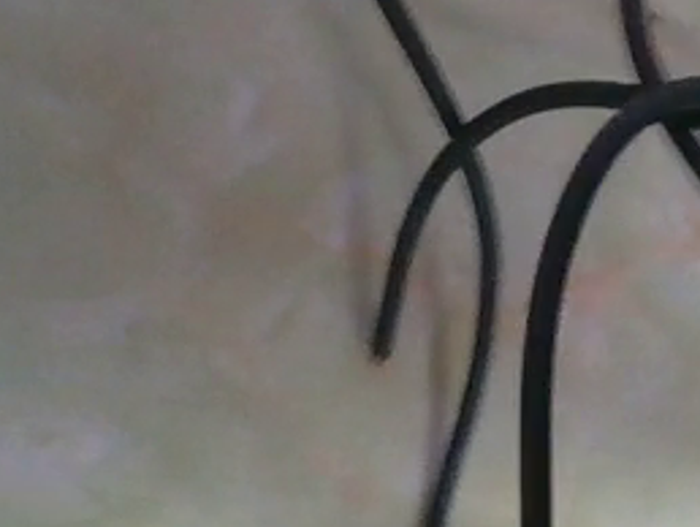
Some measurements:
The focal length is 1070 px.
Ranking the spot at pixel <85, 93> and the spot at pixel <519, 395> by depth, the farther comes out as the spot at pixel <519, 395>.
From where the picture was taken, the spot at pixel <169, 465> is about 0.144 m away.
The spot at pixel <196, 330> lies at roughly 0.147 m from the camera.
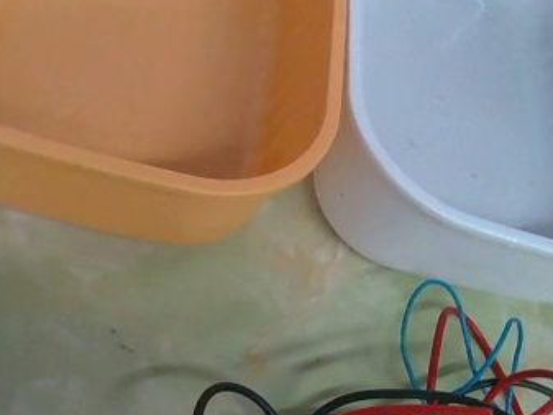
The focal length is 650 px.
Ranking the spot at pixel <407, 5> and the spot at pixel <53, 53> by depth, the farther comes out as the spot at pixel <407, 5>.
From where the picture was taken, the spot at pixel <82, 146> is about 0.262 m away.
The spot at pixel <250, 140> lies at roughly 0.292 m from the camera.
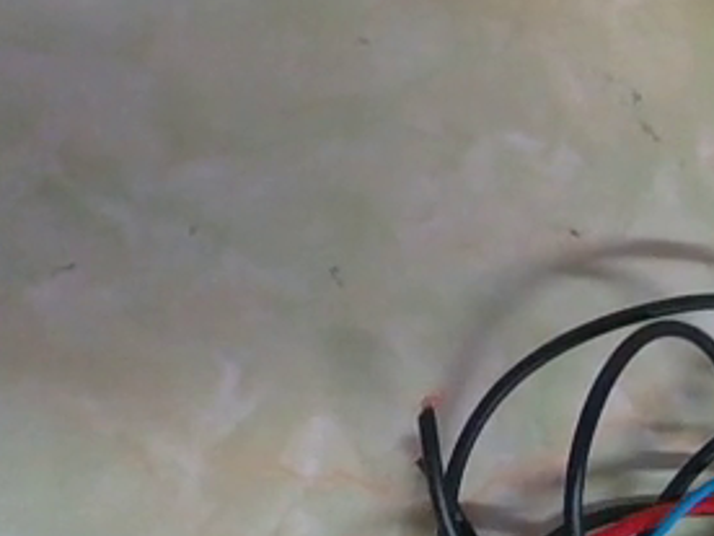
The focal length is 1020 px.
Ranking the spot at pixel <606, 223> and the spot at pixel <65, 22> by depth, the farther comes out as the spot at pixel <606, 223>.
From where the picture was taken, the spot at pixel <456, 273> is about 0.205 m away.
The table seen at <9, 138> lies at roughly 0.181 m from the camera.
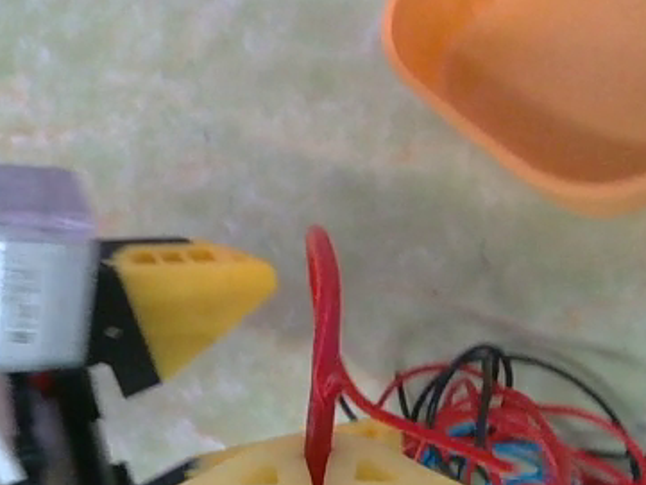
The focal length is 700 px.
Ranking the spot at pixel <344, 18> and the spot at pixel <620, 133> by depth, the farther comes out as the spot at pixel <344, 18>.
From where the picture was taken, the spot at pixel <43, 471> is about 0.182 m away.
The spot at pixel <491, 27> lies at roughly 0.382 m from the camera.
